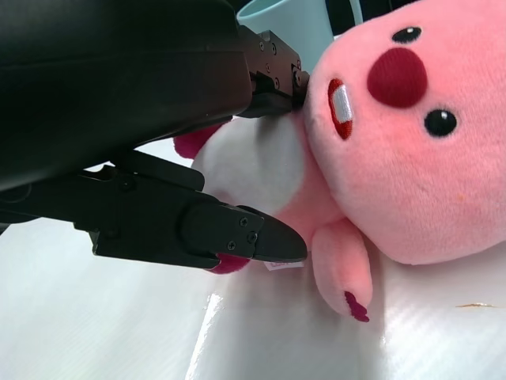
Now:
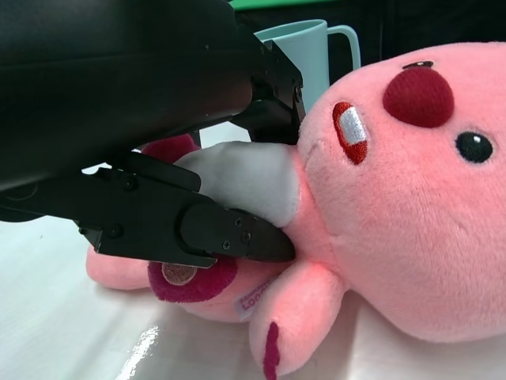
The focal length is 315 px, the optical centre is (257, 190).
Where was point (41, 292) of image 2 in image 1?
[126, 279]
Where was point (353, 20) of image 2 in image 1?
out of view
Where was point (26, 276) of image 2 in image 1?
[111, 268]
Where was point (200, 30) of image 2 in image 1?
on the gripper
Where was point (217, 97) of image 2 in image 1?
on the gripper
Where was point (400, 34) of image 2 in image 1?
out of view
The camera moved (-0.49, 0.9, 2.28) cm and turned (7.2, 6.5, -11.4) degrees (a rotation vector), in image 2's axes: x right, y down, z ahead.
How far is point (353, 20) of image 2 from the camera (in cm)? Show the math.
In image 1: out of view, so can't triangulate
Depth by eye ≈ 53.7 cm
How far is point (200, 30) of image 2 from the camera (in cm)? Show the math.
In image 1: it moves with the camera, so can't triangulate
Depth by eye ≈ 7.7 cm
